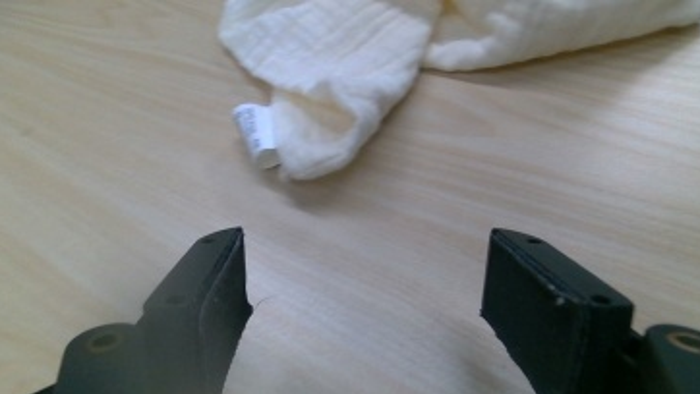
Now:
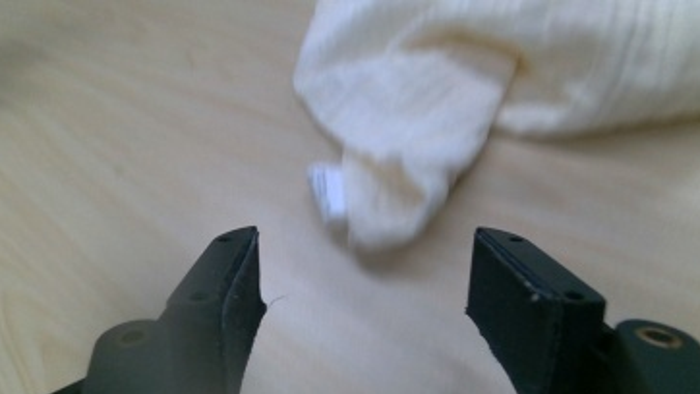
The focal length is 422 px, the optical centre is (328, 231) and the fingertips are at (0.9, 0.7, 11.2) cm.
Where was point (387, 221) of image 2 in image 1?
[318, 148]
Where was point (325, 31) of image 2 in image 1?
out of view
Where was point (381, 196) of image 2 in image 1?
[312, 126]
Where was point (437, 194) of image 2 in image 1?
[369, 119]
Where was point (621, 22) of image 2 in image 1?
out of view
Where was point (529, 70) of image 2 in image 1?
[455, 7]
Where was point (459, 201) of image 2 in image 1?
[391, 133]
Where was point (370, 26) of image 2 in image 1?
out of view
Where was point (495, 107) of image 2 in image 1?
[424, 43]
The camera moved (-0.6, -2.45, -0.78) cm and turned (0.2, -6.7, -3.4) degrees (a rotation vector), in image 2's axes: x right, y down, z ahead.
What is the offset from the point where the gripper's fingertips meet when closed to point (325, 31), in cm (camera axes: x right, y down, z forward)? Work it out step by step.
In image 1: out of view, so can't triangulate
Estimated depth ≈ 24.5 cm
Right of the camera = (x - centre x) * depth / focal length = (325 - 328) * 24.5 / 422 = -0.2 cm
Down from the camera = (y - centre y) * depth / focal length = (31 - 231) * 24.5 / 422 = -11.6 cm
Offset = (right, down, depth) - fingertips = (-0.2, -11.6, 24.5) - (0.9, 0.7, 11.2) = (-1.1, -12.3, 13.3) cm
Is that point where the fingertips would close? no
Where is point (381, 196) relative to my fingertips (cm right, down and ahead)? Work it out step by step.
In image 1: (312, 126)
Lens distortion: small
Without the rotation = (312, 126) rotated by (-0.2, 6.7, 3.4) degrees = (368, 128)
Disparity in y = 128 - 196 = -68 px
Pixels from centre = 128 - 231 = -103 px
Depth = (focal length * move down - pixels from centre * move ahead) / disparity = (422 * (-2.45) - (-103) * (-0.78)) / (-68) = (-1033.9 - 80.34) / (-68) = -1114.24 / (-68) = 16.4 cm
Right of the camera = (x - centre x) * depth / focal length = (381 - 328) * 16.4 / 422 = 2.1 cm
Down from the camera = (y - centre y) * depth / focal length = (196 - 231) * 16.4 / 422 = -1.4 cm
Offset = (right, down, depth) - fingertips = (2.1, -1.4, 16.4) - (0.9, 0.7, 11.2) = (1.2, -2.1, 5.2) cm
Is that point where the fingertips would close? no
